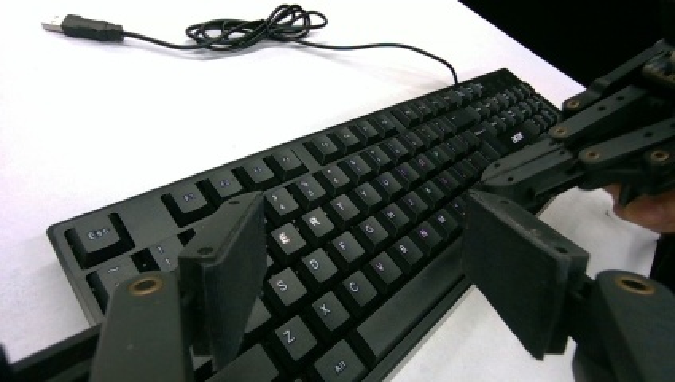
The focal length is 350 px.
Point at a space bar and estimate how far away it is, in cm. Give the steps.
Position in the image: (387, 325)
Edge pixels: (400, 290), (425, 315)
Span in pixels = √((425 − 400)² + (315 − 290)²) = 35 px
Physical span ≈ 1.7 cm
Distance = focal length × physical span ÷ span in pixels = 350 × 1.7 ÷ 35 = 17.0 cm
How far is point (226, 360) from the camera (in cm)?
7.8
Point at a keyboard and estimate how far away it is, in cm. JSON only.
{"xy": [363, 183], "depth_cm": 21.0}
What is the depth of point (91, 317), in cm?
12.4
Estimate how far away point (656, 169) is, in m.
0.14
